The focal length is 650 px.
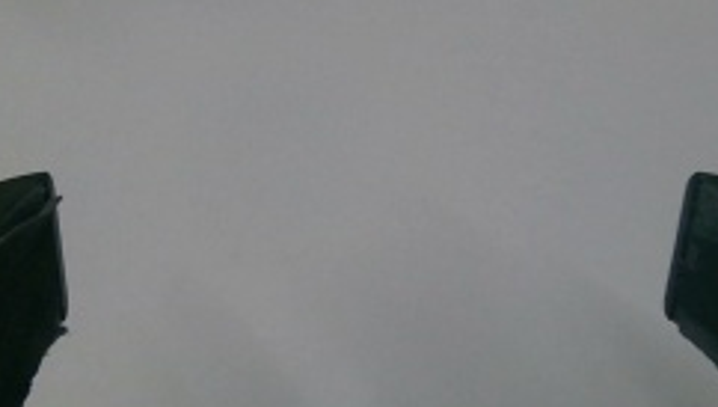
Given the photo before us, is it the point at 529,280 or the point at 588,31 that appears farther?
the point at 588,31

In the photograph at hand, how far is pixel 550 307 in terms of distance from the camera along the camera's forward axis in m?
0.153

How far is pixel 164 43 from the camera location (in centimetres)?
25.6

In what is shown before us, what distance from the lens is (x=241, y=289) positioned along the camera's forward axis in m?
0.163

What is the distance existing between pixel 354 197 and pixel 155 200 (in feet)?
0.194

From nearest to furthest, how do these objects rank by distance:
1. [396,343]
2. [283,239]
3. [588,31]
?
[396,343]
[283,239]
[588,31]

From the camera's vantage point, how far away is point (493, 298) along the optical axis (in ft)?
0.512

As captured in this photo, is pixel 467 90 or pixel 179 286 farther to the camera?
pixel 467 90

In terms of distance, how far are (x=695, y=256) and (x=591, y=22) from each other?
17.4 cm

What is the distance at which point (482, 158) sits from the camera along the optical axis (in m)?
0.191

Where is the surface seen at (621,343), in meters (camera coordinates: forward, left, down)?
(0.145, -0.056, 0.030)

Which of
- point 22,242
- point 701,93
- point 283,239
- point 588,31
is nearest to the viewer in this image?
point 22,242

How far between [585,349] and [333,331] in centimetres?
5.5

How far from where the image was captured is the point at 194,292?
0.163 metres

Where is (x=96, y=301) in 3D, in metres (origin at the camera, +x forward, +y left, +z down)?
(0.163, 0.067, 0.025)

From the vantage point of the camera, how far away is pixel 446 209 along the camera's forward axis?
0.583 ft

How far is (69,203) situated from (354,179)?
3.41 inches

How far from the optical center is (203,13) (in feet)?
0.893

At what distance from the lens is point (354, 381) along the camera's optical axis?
14.3 centimetres

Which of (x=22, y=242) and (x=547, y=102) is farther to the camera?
(x=547, y=102)

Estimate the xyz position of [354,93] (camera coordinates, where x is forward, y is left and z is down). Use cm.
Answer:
(21.9, 0.2, -3.8)

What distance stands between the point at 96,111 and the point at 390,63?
4.21 inches

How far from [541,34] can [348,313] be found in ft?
0.458
